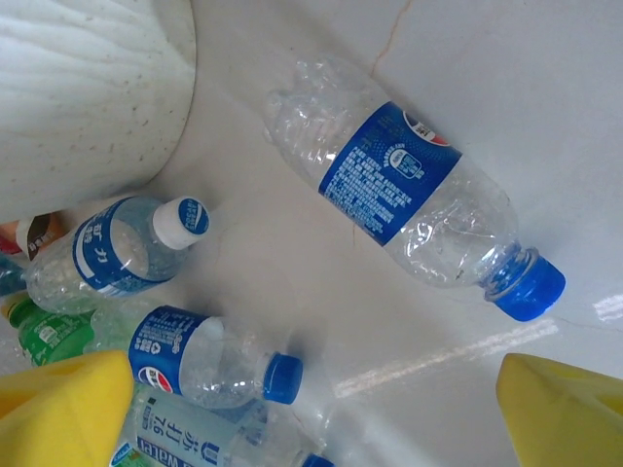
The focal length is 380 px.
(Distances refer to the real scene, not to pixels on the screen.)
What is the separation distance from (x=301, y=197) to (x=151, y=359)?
14.5 cm

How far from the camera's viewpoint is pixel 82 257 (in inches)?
9.85

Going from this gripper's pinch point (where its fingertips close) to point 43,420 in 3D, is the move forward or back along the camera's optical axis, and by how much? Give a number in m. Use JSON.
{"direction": "back", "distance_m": 0.029}

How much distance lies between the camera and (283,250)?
0.838 feet

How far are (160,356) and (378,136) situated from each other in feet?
0.642

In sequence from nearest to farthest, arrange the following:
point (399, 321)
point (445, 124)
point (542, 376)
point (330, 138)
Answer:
point (542, 376) < point (330, 138) < point (445, 124) < point (399, 321)

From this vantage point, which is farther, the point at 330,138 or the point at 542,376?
the point at 330,138

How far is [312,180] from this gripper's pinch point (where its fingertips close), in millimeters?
106

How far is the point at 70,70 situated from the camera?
17.6cm

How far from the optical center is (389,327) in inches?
9.23

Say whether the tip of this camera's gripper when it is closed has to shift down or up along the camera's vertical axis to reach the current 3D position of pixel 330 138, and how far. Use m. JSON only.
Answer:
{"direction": "up", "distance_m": 0.076}

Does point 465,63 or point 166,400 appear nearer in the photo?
point 465,63

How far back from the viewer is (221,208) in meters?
0.270

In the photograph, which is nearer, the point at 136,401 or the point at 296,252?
the point at 296,252

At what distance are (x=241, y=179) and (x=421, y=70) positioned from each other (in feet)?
0.424

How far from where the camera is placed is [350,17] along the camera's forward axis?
0.672 feet

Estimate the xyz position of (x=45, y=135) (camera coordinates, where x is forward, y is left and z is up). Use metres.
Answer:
(0.181, 0.126, 0.047)

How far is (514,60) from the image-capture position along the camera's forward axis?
0.178 metres

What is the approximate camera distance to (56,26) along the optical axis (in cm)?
16.5

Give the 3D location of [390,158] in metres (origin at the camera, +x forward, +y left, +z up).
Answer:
(0.161, -0.034, 0.032)

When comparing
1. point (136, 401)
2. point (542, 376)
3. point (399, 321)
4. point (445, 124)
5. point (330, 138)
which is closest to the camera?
point (542, 376)

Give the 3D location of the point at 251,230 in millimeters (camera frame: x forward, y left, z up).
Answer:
(263, 40, 2)

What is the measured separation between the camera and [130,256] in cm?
23.9

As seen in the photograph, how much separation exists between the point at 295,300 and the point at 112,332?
13.2 cm

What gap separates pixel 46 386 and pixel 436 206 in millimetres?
141

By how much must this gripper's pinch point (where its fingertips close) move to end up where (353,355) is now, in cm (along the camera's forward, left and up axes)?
(15.6, -2.8, -4.6)

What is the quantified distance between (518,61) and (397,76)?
0.186 feet
